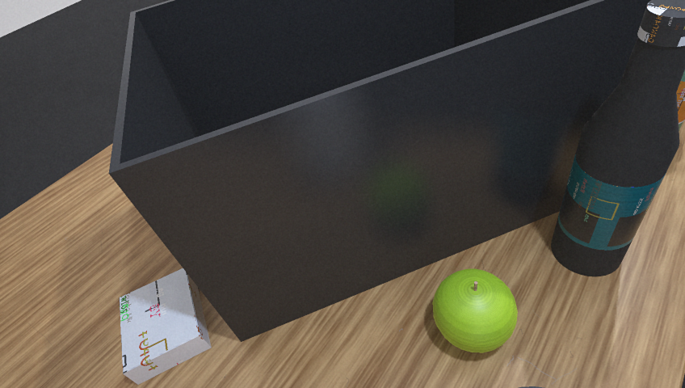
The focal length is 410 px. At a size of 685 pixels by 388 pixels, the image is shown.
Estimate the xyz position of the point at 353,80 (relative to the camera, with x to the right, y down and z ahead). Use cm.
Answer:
(1.6, -16.3, 59.1)

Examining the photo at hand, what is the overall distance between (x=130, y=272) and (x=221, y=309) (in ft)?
0.633

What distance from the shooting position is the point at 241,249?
316 mm

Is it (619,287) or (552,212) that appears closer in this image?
(619,287)

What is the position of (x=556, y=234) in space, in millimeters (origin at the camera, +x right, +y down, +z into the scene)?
(199, 37, 383)

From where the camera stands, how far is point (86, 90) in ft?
8.098

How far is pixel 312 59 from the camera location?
1.807 feet

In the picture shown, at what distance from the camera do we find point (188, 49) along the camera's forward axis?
1.616 feet

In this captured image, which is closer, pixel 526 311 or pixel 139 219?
pixel 526 311

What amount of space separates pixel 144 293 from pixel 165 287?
2.1 centimetres

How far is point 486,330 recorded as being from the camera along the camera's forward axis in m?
0.309

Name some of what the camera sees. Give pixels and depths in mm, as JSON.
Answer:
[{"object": "bottle", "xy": [624, 149], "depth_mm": 280}, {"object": "box", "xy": [161, 326], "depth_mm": 390}]

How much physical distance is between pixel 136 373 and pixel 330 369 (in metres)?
0.175

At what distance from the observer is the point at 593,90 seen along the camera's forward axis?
33.2cm

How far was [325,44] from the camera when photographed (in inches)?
21.42

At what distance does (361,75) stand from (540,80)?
0.320m

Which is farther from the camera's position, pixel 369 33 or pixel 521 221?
pixel 369 33

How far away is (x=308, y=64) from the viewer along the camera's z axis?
0.553m
